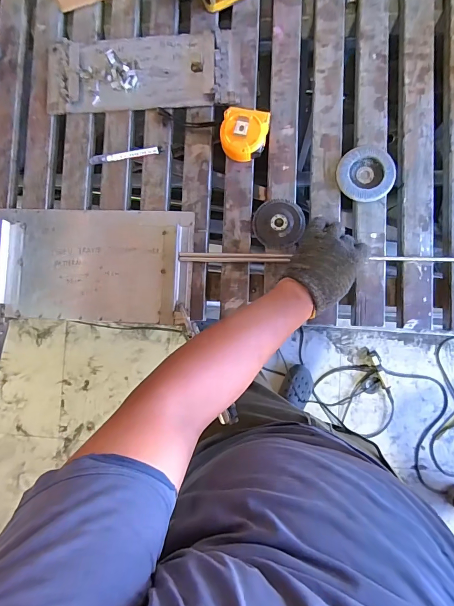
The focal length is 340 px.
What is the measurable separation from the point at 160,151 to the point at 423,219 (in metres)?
0.470

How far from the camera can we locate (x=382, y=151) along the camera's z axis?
0.570m

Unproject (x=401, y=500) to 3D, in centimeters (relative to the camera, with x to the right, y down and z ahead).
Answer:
(17.3, 19.6, 33.4)

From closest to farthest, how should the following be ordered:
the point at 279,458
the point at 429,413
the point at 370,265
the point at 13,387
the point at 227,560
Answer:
the point at 227,560 < the point at 279,458 < the point at 370,265 < the point at 429,413 < the point at 13,387

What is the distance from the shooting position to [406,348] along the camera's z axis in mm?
1390

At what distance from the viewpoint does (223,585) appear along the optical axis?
0.216m

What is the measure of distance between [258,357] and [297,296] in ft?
0.358

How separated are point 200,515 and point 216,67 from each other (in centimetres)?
67.9

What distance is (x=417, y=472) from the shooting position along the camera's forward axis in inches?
52.58

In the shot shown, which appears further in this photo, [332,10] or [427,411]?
[427,411]

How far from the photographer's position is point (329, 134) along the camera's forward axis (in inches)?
23.06

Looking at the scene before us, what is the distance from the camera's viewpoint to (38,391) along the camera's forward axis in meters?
1.517

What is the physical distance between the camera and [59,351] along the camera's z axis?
4.962 feet

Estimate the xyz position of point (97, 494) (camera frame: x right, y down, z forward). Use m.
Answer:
(-0.092, 0.135, 0.238)

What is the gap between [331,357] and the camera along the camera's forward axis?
142.5 centimetres

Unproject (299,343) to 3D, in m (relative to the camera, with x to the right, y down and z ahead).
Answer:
(0.305, 0.172, 1.420)

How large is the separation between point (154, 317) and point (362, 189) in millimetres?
417

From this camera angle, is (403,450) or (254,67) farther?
(403,450)

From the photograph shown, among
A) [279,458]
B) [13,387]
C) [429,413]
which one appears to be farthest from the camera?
[13,387]

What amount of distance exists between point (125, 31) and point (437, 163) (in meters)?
0.611

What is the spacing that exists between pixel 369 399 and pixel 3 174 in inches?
54.70

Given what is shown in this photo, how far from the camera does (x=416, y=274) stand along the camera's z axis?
0.562m

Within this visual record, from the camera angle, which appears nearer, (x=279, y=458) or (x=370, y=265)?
(x=279, y=458)
